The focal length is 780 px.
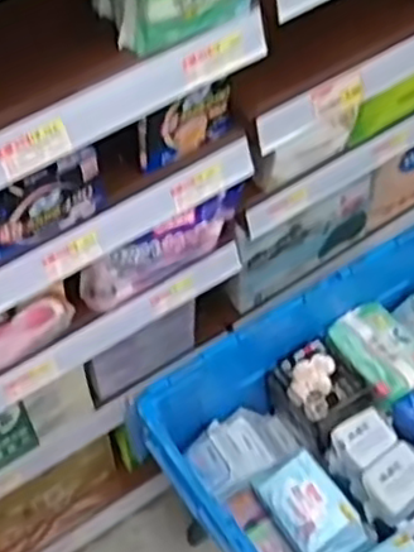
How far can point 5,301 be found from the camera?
806mm

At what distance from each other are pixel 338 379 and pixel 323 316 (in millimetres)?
89

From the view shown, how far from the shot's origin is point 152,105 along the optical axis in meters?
0.717

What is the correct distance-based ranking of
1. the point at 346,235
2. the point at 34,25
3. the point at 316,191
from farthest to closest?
the point at 346,235 → the point at 316,191 → the point at 34,25

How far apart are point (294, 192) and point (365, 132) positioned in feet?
0.402

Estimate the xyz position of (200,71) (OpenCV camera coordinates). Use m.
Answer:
(-0.007, -0.186, 0.720)

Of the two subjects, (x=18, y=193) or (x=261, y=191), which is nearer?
(x=18, y=193)

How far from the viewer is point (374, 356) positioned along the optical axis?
104.7 cm

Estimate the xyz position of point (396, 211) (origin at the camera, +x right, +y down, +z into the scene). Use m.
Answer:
(0.321, -0.109, 1.361)

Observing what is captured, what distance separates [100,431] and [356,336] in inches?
17.07

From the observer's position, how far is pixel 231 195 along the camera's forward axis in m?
0.917

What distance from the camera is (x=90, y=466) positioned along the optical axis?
139.8 cm

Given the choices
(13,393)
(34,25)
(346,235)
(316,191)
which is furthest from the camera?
(346,235)

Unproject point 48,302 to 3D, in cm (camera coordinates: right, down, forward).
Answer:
(-17.8, 3.0, 86.8)

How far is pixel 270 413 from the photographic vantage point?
114.1 centimetres

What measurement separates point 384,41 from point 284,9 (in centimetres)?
23.0

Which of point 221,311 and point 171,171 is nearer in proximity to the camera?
point 171,171

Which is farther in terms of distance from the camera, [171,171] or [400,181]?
[400,181]

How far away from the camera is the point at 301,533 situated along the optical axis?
0.970 m

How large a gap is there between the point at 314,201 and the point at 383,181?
0.183m

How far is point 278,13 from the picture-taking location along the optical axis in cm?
73.7

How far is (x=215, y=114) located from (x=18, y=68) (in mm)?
213

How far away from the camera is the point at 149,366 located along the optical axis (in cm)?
121.1
